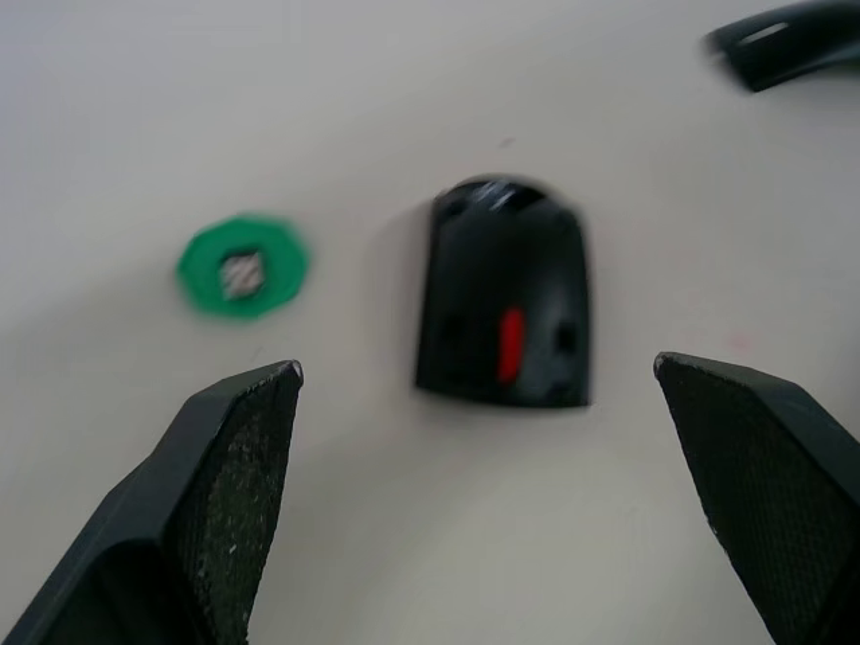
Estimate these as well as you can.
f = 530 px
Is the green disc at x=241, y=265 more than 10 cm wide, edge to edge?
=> nope
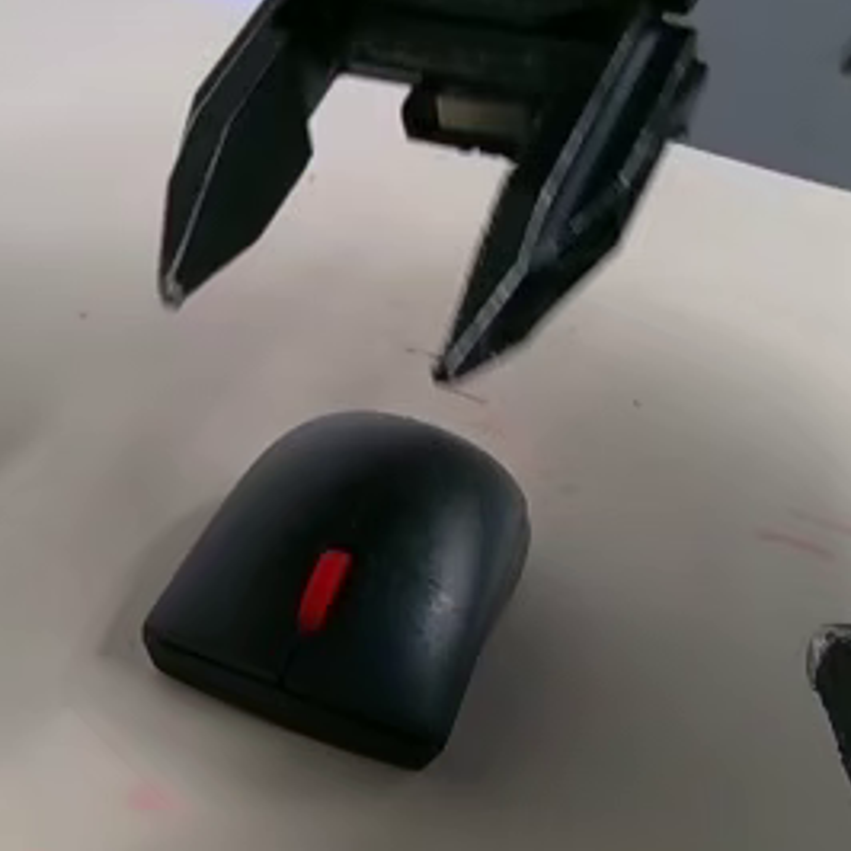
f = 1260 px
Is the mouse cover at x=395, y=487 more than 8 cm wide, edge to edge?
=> nope
